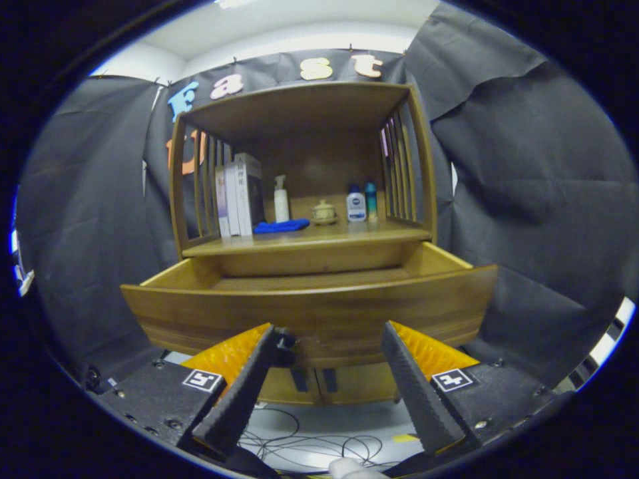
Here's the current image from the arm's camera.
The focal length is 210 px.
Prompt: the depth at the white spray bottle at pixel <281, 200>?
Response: About 26.6 in from the camera.

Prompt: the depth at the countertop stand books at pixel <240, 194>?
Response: About 22.2 in from the camera.

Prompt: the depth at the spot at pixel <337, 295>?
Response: About 7.2 in from the camera.

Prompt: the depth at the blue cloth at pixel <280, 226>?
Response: About 23.4 in from the camera.

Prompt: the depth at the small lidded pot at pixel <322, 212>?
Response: About 25.3 in from the camera.

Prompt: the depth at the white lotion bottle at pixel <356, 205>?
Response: About 26.4 in from the camera.

